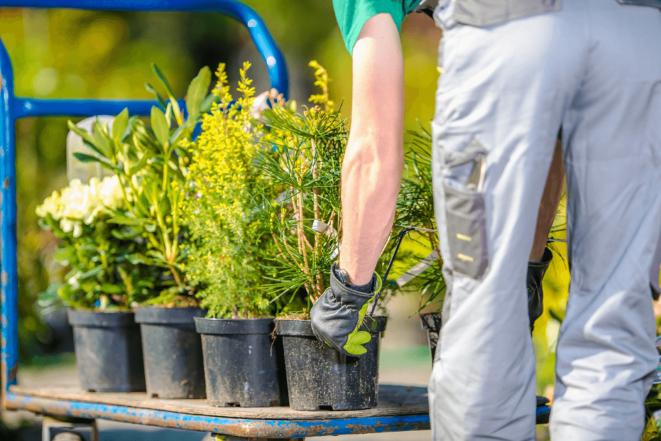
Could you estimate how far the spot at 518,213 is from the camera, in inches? 53.8 inches.
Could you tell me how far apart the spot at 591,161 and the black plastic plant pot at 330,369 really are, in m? 0.649 metres.
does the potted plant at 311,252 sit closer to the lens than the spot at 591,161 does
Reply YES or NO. NO.
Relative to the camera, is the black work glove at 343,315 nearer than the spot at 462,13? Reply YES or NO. NO.
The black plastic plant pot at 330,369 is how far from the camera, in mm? 1744 millimetres.
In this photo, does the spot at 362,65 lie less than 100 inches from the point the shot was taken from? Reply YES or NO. YES.
